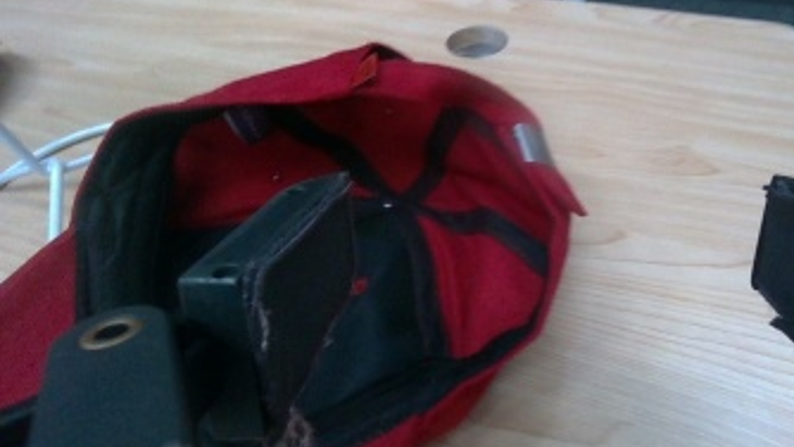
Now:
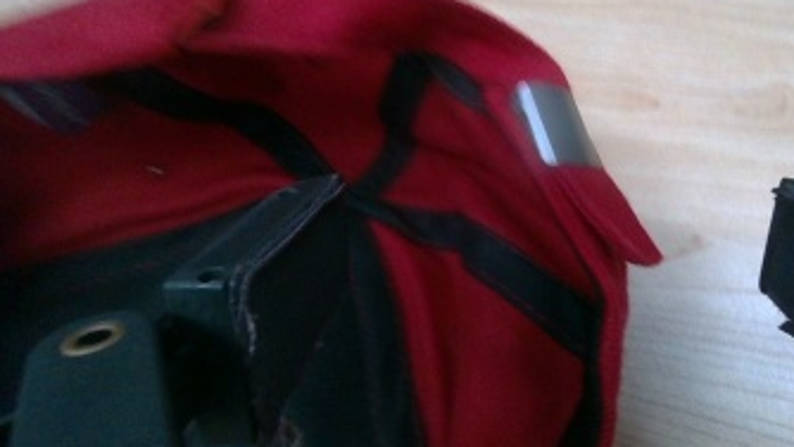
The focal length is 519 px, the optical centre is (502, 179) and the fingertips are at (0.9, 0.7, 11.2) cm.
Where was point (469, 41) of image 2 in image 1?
[487, 100]
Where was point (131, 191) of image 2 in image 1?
[259, 188]
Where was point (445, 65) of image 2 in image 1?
[472, 115]
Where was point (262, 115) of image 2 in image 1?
[350, 145]
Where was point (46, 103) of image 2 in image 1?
[245, 125]
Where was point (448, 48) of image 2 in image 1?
[474, 104]
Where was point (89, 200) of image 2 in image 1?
[240, 191]
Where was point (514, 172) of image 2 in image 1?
[511, 176]
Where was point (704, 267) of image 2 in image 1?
[624, 248]
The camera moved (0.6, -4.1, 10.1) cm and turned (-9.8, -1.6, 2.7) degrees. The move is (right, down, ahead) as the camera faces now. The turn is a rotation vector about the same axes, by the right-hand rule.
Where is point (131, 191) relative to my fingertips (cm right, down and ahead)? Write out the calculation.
In image 1: (259, 188)
Lens distortion: small
Without the rotation = (259, 188) rotated by (9.8, 1.6, -2.7) degrees = (273, 110)
Disparity in x = 273 − 131 = 142 px
Pixels from centre = 273 − 502 = -229 px
Depth = (focal length × move right − pixels from centre × move ahead) / disparity = (519 × 0.6 − (-229) × 10.1) / 142 = (311.4 − (-2312.9)) / 142 = 2624.3 / 142 = 18.5 cm
Right of the camera ≈ -13.4 cm
Down from the camera ≈ 0.4 cm
From the fingertips = (right, down, depth) − fingertips = (-13.4, 0.4, 18.5) − (0.9, 0.7, 11.2) = (-14.3, -0.3, 7.3) cm
Between the fingers? no
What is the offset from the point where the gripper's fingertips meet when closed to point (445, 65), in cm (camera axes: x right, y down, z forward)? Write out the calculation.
In image 1: (472, 115)
Lens distortion: small
Without the rotation = (472, 115) rotated by (9.8, 1.6, -2.7) degrees = (480, 23)
Disparity in y = 23 − 65 = -42 px
Pixels from centre = 23 − 179 = -156 px
Depth = (focal length × move down − pixels from centre × move ahead) / disparity = (519 × (-4.1) − (-156) × 10.1) / (-42) = (-2127.9 − (-1575.6)) / (-42) = -552.3 / (-42) = 13.1 cm
Right of the camera = (x − centre x) × depth / focal length = (445 − 502) × 13.1 / 519 = -1.4 cm
Down from the camera = (y − centre y) × depth / focal length = (65 − 179) × 13.1 / 519 = -2.9 cm
From the fingertips = (right, down, depth) − fingertips = (-1.4, -2.9, 13.1) − (0.9, 0.7, 11.2) = (-2.3, -3.6, 1.9) cm
Between the fingers? no
